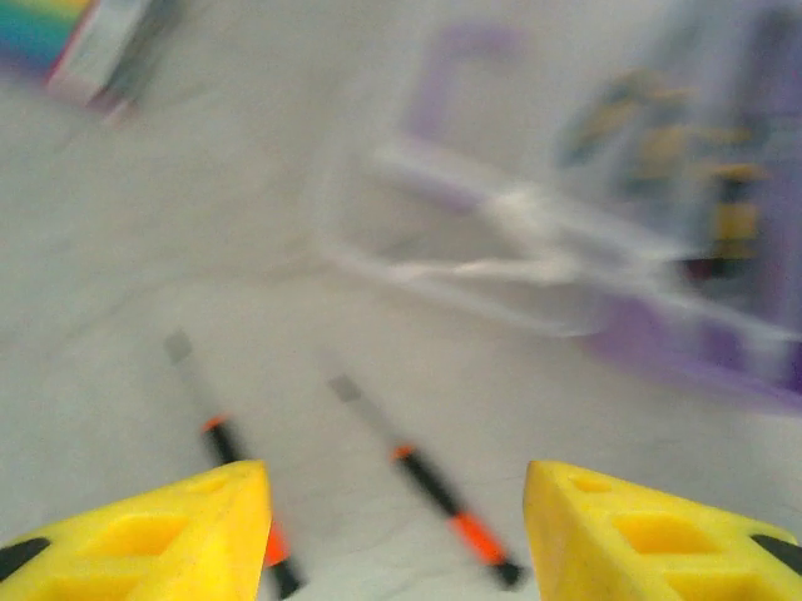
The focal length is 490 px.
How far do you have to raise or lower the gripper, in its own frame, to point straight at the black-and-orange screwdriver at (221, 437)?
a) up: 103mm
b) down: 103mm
b
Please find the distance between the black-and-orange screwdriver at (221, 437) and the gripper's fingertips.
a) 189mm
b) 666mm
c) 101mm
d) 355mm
a
